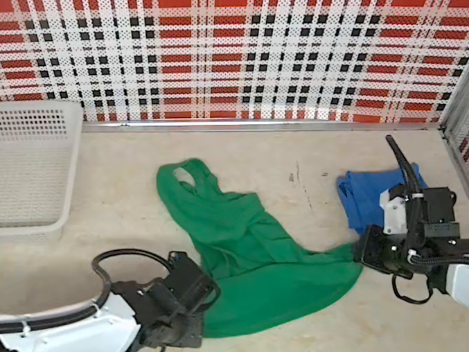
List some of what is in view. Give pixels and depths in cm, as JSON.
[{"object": "white plastic laundry basket", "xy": [9, 169], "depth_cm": 115.2}]
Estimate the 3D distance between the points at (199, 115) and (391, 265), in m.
0.645
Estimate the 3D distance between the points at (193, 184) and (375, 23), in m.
0.517
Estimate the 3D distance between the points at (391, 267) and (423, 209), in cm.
11.9
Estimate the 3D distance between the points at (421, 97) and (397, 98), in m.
0.055
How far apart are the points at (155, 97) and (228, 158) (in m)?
0.246
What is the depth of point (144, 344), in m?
0.634
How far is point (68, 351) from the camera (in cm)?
52.3
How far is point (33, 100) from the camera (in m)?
1.233
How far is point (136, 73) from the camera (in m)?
1.177
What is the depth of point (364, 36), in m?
1.100
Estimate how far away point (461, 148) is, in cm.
124.2
